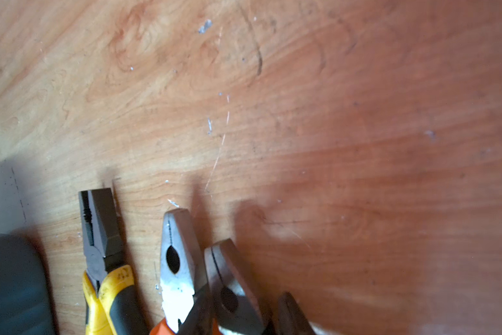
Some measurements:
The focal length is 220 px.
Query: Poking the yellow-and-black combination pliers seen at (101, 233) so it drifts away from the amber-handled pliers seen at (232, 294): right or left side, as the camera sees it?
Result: Right.
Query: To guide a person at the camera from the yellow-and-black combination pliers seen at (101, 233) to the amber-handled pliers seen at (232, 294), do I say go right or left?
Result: Right.
